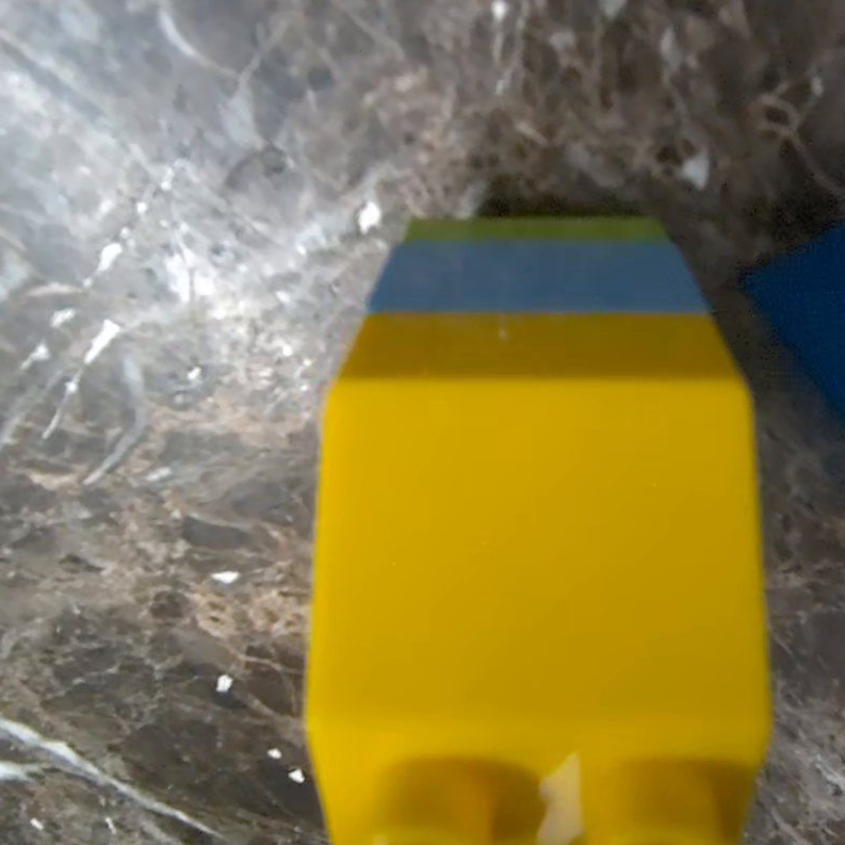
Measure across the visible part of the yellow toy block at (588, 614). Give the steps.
Real size ≈ 3.2 cm
Edges: (313, 613), (763, 616)
Apparent size = √((763 - 313)² + (616 - 613)²) = 450 px
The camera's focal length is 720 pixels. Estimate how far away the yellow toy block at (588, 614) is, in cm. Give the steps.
Distance from the camera = focal length · real size / apparent size = 720 · 3.2 / 450 = 5.1 cm
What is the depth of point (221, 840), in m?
0.17
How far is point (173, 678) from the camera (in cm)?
14.5
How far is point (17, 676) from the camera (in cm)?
14.5
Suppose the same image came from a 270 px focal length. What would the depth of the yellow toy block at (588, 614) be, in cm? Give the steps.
Distance from the camera = focal length · real size / apparent size = 270 · 3.2 / 450 = 1.9 cm
